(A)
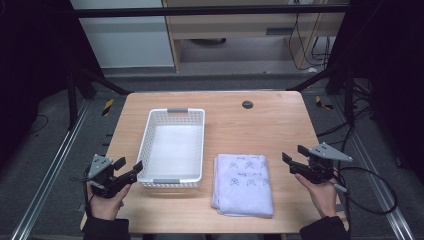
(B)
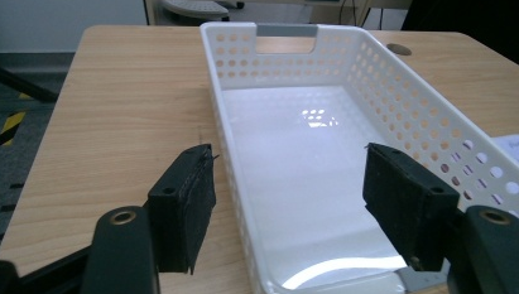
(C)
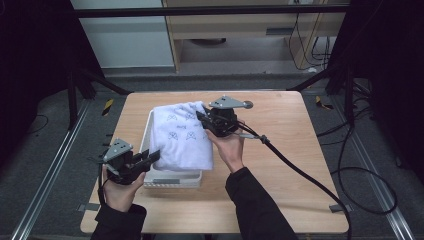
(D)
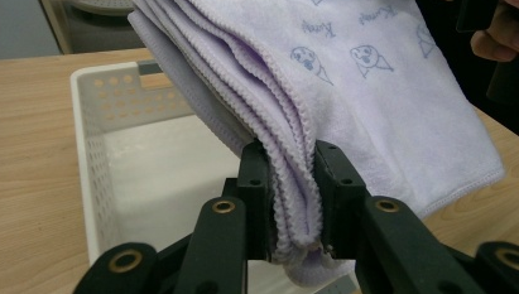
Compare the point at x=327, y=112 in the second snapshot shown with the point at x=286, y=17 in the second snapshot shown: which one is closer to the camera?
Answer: point at x=327, y=112 in the second snapshot shown
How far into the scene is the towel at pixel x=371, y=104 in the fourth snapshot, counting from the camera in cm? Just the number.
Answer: 15.1
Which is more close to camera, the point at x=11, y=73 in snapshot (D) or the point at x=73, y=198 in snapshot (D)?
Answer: point at x=73, y=198 in snapshot (D)
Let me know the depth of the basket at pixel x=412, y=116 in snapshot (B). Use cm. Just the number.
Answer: 28.4
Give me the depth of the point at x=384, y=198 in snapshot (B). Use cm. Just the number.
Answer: 8.8
